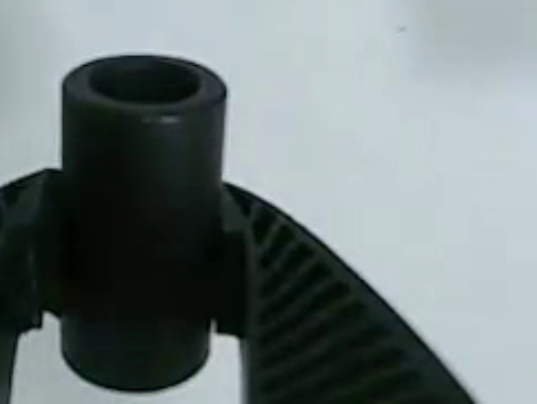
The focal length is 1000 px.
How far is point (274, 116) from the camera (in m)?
0.169
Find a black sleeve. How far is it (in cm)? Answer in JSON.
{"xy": [140, 129], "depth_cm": 11.7}
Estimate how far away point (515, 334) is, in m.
0.182
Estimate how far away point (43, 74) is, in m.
0.166
